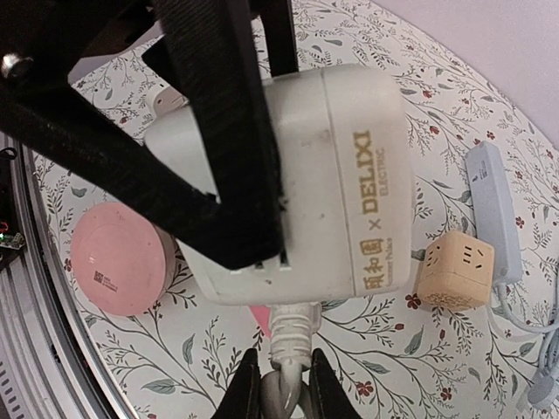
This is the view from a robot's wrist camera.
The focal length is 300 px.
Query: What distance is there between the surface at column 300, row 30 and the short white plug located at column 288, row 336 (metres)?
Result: 0.502 metres
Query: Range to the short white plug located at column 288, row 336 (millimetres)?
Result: 84 millimetres
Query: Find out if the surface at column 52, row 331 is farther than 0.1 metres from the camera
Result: Yes
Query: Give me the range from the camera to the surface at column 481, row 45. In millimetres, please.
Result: 400 millimetres
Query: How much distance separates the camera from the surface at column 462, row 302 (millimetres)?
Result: 222 millimetres
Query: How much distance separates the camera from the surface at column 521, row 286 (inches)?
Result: 10.5 inches
